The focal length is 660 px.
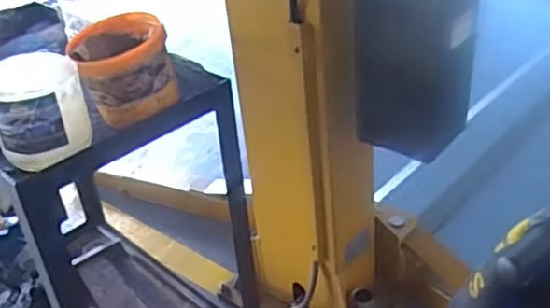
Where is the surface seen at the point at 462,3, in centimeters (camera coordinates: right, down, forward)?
(35.4, -28.4, 125.8)

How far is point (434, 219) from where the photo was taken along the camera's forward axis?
2360 millimetres

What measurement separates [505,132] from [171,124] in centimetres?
152.8

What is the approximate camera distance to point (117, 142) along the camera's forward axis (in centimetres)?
125.7

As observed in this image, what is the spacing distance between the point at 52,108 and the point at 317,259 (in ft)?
2.876

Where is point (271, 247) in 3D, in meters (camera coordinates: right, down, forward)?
(-0.011, 0.275, 1.918)

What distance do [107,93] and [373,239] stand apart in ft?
3.030

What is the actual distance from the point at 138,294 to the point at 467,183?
1.214 metres

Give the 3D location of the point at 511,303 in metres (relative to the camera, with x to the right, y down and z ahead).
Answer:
(0.313, 0.199, 0.874)

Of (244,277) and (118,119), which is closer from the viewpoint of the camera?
(118,119)

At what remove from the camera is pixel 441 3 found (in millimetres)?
1265

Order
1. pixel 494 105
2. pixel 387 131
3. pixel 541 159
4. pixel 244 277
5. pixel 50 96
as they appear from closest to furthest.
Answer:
pixel 50 96
pixel 387 131
pixel 244 277
pixel 541 159
pixel 494 105

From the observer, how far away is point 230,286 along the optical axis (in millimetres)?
2040

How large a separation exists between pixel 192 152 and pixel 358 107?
1.604 m

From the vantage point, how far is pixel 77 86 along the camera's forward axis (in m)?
1.159

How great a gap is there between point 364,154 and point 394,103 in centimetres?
27.0

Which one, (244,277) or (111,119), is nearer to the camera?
(111,119)

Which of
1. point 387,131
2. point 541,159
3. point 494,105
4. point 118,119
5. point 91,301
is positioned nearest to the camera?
point 118,119

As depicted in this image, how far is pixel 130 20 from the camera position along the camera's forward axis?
4.362 ft

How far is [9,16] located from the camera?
193.9 cm

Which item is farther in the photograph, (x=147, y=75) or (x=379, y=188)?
(x=379, y=188)

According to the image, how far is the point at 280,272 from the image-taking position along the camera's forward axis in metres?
1.921

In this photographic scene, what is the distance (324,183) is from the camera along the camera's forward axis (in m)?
1.594
